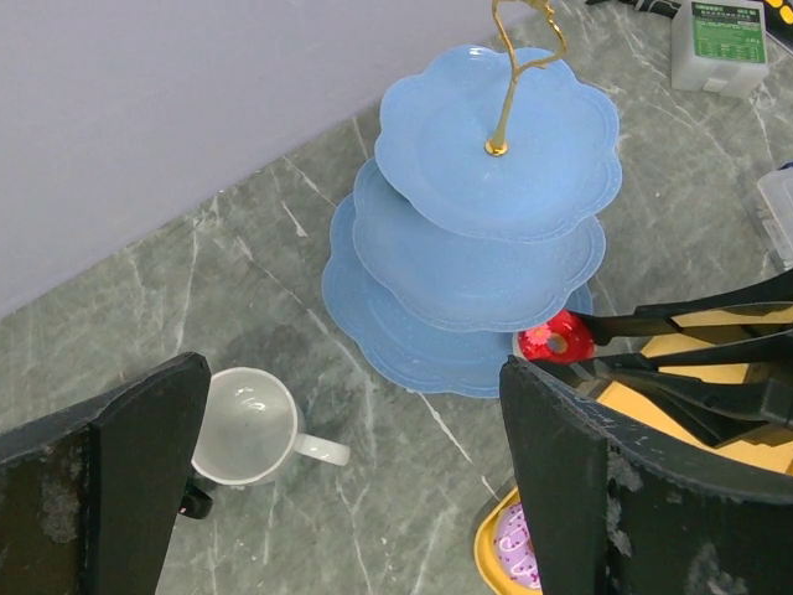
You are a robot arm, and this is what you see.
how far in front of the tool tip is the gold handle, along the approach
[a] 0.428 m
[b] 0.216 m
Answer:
[b] 0.216 m
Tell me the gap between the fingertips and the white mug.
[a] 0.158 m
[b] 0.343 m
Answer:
[b] 0.343 m
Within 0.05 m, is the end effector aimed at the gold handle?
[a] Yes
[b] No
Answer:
[b] No
